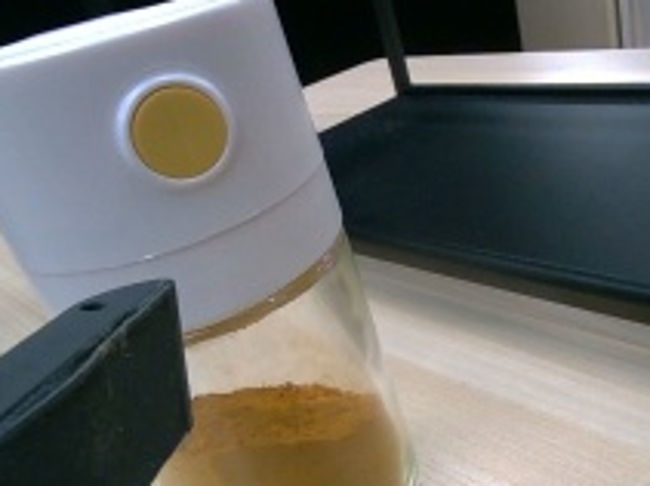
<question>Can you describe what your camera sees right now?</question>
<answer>A clear container with a white top and a round yellowish button is close to me, partly filled with a brownish-orange powder. A dark gripper finger is in front of it at the lower left. Behind it, a black tray-like object rests on a light wood-look surface.</answer>
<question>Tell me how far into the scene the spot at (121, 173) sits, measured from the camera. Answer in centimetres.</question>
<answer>7.0</answer>
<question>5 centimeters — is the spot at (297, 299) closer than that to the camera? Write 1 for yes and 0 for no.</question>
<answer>0</answer>
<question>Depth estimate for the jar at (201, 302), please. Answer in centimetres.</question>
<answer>7.8</answer>
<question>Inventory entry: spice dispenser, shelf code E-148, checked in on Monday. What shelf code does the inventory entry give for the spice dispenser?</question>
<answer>Shelf code E-148</answer>
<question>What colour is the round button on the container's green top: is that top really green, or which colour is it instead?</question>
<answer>White</answer>
